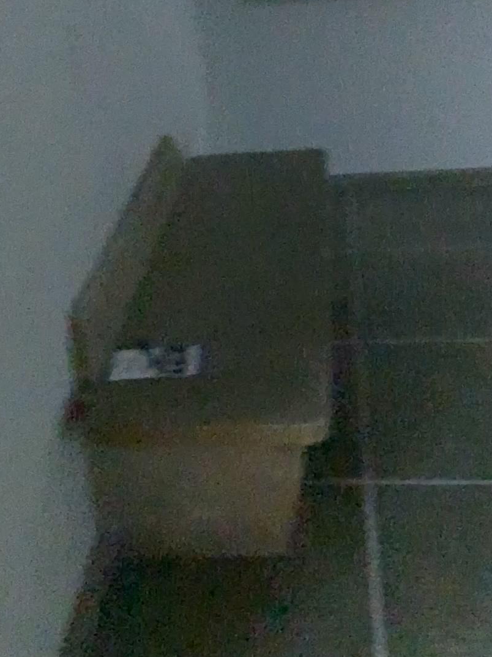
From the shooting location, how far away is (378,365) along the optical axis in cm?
296

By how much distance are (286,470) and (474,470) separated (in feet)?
1.73

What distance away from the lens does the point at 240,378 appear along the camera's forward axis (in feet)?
6.93

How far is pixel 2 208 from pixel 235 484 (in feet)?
3.00

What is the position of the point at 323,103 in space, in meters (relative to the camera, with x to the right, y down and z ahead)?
(0.33, -0.97, 4.15)

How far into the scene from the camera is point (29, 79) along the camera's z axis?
1.79 meters

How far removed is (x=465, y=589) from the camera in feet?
7.11

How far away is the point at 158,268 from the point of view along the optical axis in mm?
2585

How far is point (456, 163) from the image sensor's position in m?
4.23

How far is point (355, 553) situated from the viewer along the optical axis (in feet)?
7.50

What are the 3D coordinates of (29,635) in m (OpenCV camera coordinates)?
(-0.39, 0.55, 1.83)

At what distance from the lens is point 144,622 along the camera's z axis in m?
2.16

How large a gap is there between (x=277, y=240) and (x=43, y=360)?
101 centimetres

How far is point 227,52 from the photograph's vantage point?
13.3 ft

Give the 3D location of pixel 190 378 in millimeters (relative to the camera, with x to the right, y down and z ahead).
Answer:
(-119, 106, 2118)
